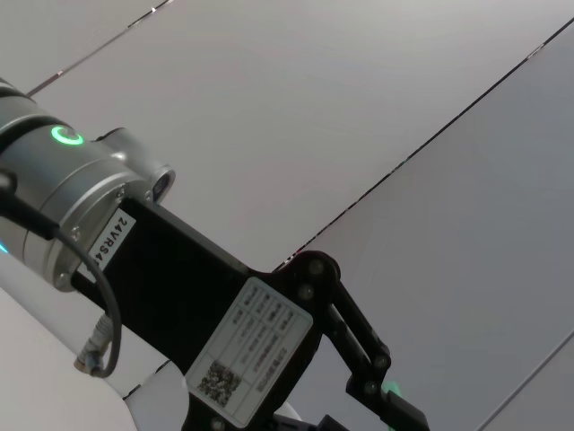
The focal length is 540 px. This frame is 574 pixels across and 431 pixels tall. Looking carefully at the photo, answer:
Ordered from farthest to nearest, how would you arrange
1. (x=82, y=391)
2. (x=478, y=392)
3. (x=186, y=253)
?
(x=82, y=391) > (x=478, y=392) > (x=186, y=253)

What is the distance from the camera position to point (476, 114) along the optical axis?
34.80 inches

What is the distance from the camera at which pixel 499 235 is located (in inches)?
27.18

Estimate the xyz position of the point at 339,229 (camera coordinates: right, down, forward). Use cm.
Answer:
(7.3, 2.0, 85.2)

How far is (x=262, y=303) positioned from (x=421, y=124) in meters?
0.724

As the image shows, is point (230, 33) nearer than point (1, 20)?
No

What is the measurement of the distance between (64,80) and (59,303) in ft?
0.938

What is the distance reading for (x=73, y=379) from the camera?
2.175ft

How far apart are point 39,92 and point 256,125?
272mm

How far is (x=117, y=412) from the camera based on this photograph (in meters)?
0.724

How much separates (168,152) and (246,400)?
548 mm

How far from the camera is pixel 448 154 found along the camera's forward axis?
84.5 centimetres

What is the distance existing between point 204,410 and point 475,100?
81.9cm

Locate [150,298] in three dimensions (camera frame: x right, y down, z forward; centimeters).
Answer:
(-5.6, 3.2, 21.4)

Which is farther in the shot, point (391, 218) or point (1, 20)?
point (391, 218)

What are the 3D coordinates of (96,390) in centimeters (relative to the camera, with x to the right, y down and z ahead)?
(-25.6, 22.6, 71.5)

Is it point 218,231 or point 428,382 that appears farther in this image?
point 218,231

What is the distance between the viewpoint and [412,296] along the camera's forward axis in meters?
0.691

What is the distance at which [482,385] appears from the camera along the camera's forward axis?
56.7 cm

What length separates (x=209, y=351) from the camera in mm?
210

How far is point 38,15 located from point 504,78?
0.704 metres

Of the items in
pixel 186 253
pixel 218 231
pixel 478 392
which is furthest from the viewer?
pixel 218 231

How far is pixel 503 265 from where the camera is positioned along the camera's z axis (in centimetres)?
65.7
